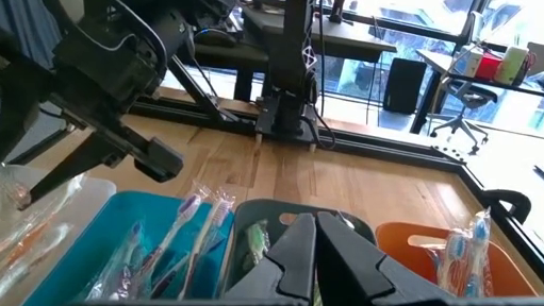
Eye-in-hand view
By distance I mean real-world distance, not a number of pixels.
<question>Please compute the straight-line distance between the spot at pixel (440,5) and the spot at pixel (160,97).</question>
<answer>3373 millimetres</answer>
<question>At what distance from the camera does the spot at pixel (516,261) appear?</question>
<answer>464 millimetres</answer>
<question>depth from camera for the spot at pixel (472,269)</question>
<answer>321 millimetres</answer>
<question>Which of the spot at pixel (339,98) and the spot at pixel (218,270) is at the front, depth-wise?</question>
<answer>The spot at pixel (218,270)</answer>
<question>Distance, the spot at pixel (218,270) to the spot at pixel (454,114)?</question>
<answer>3859 millimetres</answer>
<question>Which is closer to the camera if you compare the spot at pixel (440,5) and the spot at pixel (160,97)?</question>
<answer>The spot at pixel (160,97)</answer>
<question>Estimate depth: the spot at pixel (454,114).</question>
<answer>3586 millimetres</answer>
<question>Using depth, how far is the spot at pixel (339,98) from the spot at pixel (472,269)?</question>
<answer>3439 millimetres</answer>
